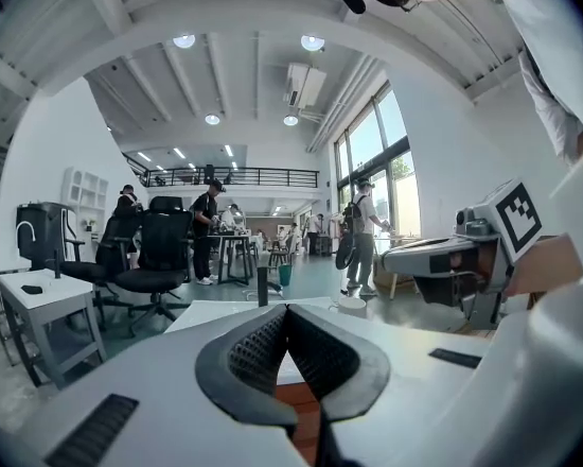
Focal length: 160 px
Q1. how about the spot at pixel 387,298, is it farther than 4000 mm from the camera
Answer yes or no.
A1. no

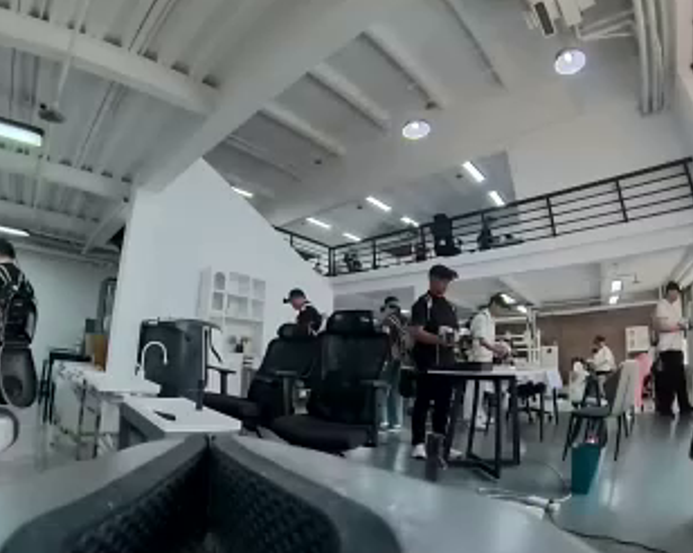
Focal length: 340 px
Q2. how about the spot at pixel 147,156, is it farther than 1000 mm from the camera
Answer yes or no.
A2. yes

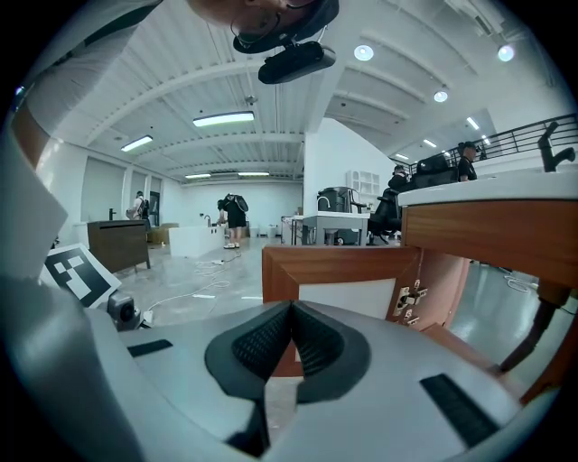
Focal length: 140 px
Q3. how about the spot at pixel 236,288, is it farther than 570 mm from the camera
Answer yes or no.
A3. yes

